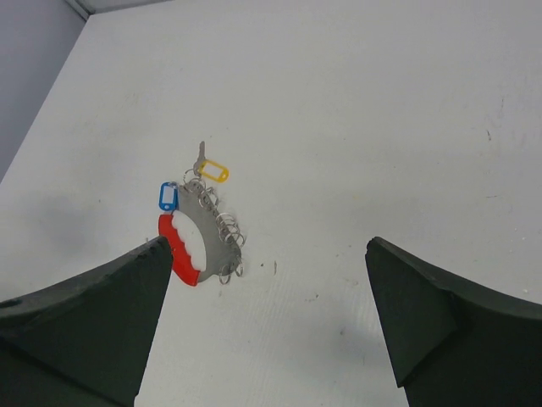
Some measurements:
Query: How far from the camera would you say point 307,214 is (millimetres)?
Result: 380 millimetres
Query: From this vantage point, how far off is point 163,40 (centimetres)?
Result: 61.6 centimetres
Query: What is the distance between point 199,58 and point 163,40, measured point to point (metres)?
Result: 0.120 metres
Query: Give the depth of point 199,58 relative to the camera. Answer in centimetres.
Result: 55.5 centimetres
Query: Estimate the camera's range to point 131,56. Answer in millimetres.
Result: 635 millimetres
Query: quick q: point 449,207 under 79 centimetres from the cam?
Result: Yes
